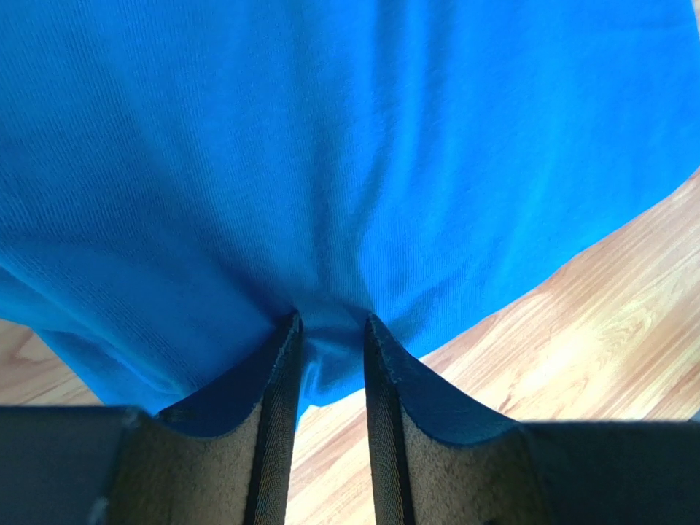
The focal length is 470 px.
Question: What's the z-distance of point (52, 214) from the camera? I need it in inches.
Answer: about 4 in

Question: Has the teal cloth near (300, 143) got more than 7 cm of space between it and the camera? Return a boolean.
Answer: true

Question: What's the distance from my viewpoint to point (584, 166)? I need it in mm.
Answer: about 193 mm

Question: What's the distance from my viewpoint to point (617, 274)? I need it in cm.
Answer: about 25 cm

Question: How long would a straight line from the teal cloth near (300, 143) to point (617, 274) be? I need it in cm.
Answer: about 20 cm

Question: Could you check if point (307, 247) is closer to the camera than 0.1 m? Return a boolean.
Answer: false

